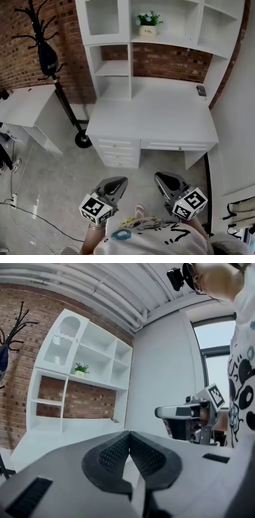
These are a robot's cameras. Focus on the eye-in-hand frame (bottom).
Prompt: I want to know how far the cabinet door at (63, 341) is from the camera.
a. 25.3 cm b. 55.6 cm
Response: b

Prompt: Tell me the distance from the camera to the spot at (141, 389).
a. 227.6 cm b. 76.3 cm c. 131.8 cm
Response: c

Prompt: Which object lies further away from the lens, the spot at (132, 332) or the spot at (64, 327)?
a. the spot at (64, 327) b. the spot at (132, 332)
Response: b

Prompt: What's the range from the camera to the spot at (142, 417)?
a. 196.7 cm b. 120.4 cm
Response: b

Prompt: Does the spot at (123, 357) lie farther from the camera than the spot at (198, 426)?
a. Yes b. No
Response: a

Prompt: What's the depth of the spot at (84, 410) in this frame?
a. 201.0 cm b. 97.6 cm
Response: b

